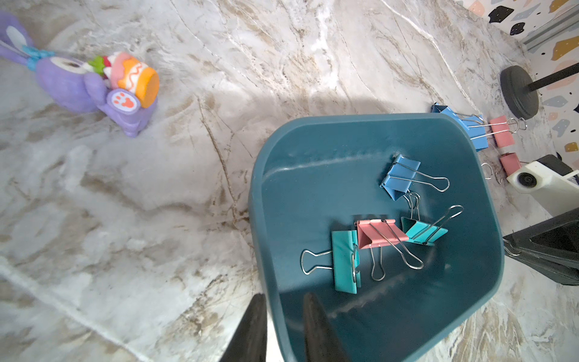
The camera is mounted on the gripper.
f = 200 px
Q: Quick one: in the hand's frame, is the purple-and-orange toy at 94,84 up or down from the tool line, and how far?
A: Up 84 millimeters
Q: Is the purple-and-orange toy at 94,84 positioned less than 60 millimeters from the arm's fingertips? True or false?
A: False
